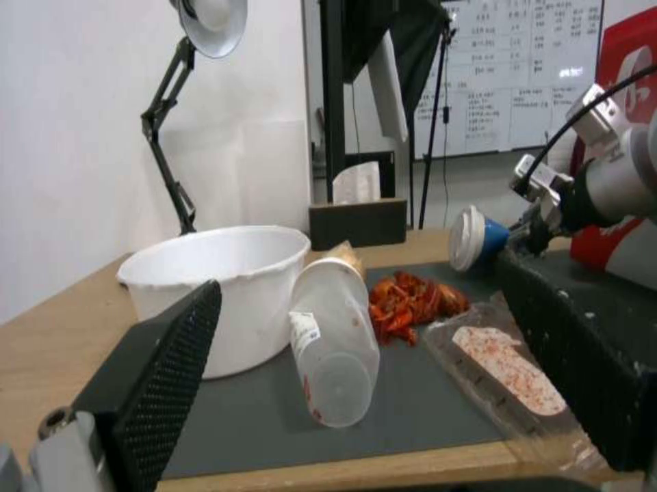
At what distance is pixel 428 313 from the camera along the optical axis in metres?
0.416

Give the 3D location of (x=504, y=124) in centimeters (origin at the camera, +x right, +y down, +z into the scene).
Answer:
(137.2, -73.4, 256.3)

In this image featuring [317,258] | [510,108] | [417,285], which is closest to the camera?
[417,285]

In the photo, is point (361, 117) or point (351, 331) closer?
point (351, 331)

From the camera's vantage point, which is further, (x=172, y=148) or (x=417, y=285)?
(x=172, y=148)

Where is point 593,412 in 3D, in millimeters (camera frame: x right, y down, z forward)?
(66, 30, 81)

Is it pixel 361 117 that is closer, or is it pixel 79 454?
pixel 79 454

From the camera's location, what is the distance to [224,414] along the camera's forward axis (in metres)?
0.298

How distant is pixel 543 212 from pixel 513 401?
286 mm

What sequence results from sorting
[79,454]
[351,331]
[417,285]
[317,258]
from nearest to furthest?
[79,454] < [351,331] < [417,285] < [317,258]

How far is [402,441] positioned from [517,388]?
10.2 centimetres

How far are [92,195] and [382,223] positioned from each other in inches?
28.26

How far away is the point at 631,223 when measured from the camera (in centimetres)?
46.7

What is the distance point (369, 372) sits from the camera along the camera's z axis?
26.2cm

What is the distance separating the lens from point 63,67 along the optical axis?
0.765m

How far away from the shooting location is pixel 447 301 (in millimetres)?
426

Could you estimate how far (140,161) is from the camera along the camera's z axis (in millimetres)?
808

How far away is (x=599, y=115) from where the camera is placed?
0.391m

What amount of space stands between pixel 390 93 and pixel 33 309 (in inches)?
46.78

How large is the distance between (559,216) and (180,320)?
0.510 meters

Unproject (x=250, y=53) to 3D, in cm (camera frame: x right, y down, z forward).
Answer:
(-18.1, -34.4, 77.3)

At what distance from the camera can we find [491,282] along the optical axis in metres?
0.529
